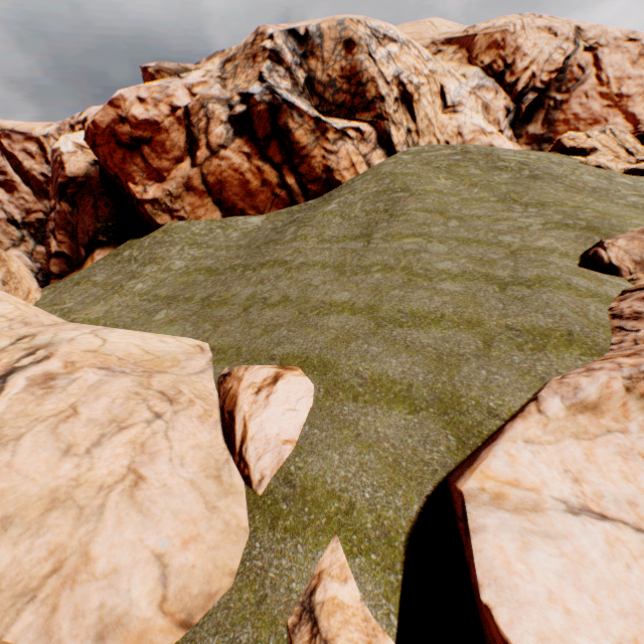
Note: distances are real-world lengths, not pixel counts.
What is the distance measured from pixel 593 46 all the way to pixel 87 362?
6071cm

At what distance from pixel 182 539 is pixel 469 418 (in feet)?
18.4

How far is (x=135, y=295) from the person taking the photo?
19.5 metres

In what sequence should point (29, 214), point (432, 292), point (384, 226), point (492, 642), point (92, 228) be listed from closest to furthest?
point (492, 642) → point (432, 292) → point (384, 226) → point (92, 228) → point (29, 214)

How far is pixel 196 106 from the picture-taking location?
85.3 feet

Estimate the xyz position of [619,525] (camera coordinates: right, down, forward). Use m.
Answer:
(3.81, 2.61, 4.12)

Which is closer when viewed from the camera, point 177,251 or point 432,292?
point 432,292

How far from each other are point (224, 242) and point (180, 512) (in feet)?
69.2

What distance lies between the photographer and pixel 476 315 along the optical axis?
9.34m

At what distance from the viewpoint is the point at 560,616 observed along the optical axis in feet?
10.6

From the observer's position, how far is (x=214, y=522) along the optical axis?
5.45m

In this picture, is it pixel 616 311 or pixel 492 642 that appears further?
pixel 616 311

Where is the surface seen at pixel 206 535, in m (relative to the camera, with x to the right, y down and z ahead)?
(-1.89, 3.50, 5.27)

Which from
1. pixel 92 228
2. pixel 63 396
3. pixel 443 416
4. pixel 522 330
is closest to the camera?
pixel 443 416

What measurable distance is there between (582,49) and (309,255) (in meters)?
49.4

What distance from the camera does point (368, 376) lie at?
316 inches

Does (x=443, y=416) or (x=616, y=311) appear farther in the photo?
(x=616, y=311)

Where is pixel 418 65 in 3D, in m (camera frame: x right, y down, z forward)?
(8.91, -23.75, 29.86)

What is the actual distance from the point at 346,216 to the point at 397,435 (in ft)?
51.8

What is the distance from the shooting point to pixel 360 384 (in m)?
7.83

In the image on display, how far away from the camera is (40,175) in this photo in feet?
135

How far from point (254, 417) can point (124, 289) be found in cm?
1775

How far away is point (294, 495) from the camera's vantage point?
5.73 metres
